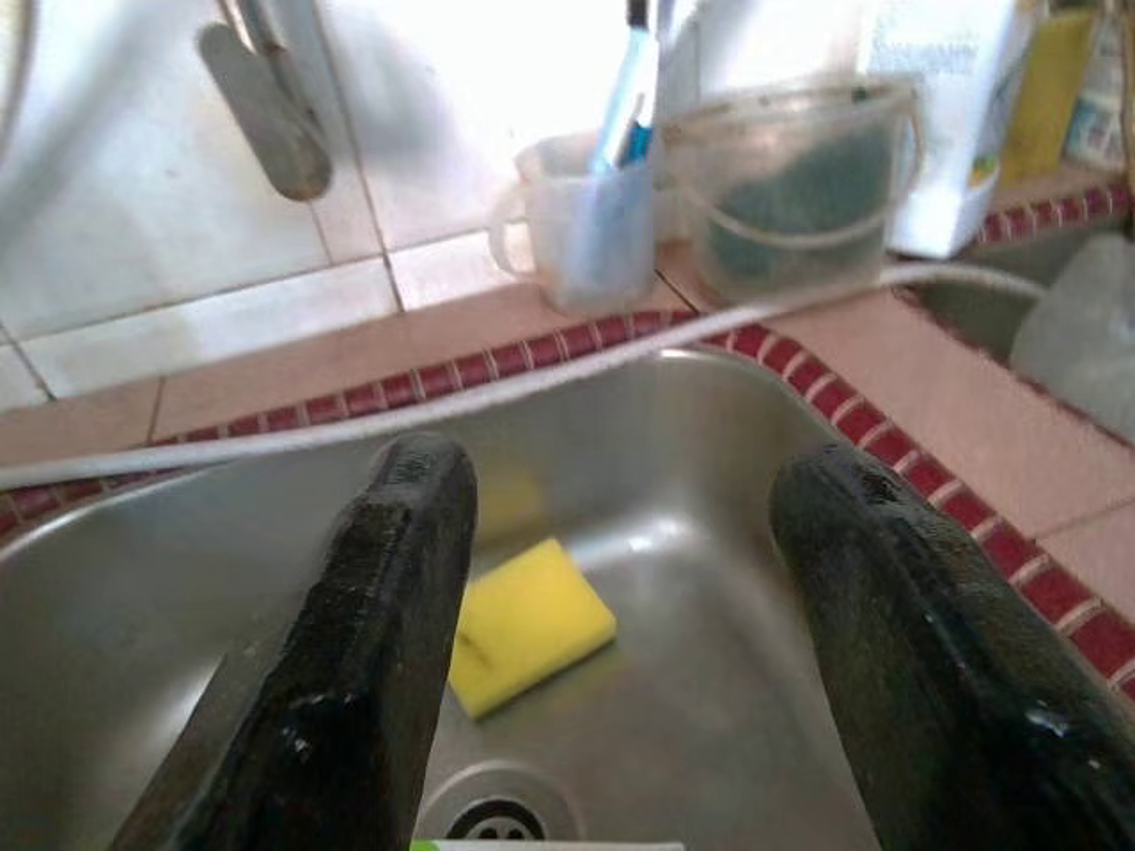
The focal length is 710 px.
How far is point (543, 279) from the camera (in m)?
0.386
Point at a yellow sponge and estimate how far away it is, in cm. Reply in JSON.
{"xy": [527, 621], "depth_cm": 39.5}
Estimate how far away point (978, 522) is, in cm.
25.7
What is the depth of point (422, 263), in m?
0.402
